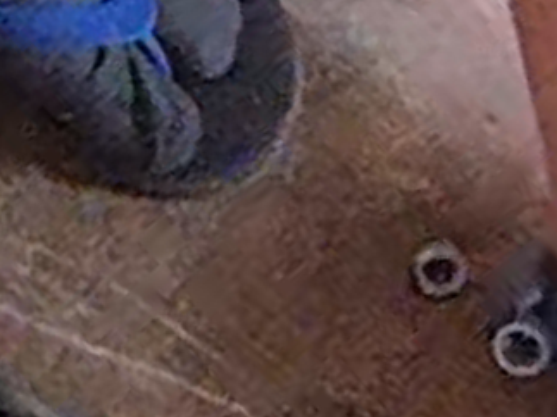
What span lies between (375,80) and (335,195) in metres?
0.050

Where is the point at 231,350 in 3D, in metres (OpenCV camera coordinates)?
(-0.016, 0.050, 0.478)

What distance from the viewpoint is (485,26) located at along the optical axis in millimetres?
528

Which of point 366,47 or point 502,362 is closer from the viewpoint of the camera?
point 502,362

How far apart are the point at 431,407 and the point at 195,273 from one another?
0.311 ft

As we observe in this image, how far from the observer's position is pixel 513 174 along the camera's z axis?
494mm

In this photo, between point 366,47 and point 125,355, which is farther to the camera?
point 366,47

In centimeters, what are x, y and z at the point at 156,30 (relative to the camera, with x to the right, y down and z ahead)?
(-4.3, -6.3, 48.1)

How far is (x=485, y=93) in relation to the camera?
1.679ft

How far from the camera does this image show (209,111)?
484mm

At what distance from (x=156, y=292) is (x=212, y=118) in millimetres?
65

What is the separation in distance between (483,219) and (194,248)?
103 millimetres

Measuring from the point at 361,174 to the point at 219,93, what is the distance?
0.197 feet

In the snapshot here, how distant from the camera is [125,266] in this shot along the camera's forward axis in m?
0.486

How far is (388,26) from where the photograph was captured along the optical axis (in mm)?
526

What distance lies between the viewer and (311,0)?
529 millimetres

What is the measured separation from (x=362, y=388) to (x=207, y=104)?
0.113 meters

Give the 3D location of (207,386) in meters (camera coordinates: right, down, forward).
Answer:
(-0.024, 0.061, 0.471)

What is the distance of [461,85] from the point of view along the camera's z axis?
0.514 m

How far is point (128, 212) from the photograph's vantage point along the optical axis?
49.1cm
